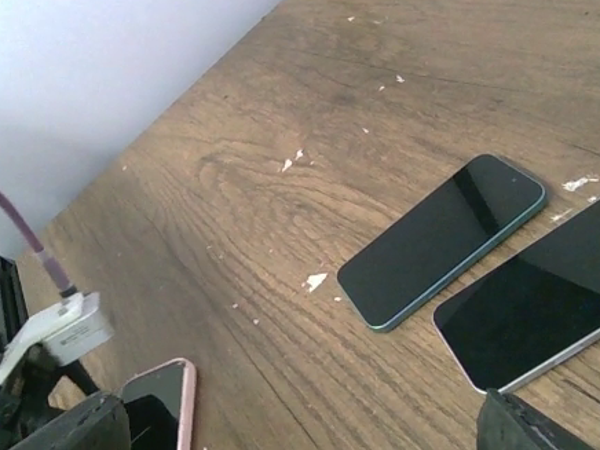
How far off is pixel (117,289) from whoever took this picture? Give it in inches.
In this image, the depth of pixel (117,289) is roughly 22.4 in.
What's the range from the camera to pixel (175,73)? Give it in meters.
Looking through the camera, pixel (175,73) is about 0.868 m away.
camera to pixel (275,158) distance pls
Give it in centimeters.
Pixel (275,158) lies at roughly 56.4 cm from the camera.
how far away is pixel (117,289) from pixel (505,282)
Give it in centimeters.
The 3D distance between pixel (505,282) and pixel (117,289) comes to 40.4 cm.
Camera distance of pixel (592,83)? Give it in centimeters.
Along the camera's viewing axis, pixel (592,83) is 39.8 cm out.
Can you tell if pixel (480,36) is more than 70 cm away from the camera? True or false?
False.
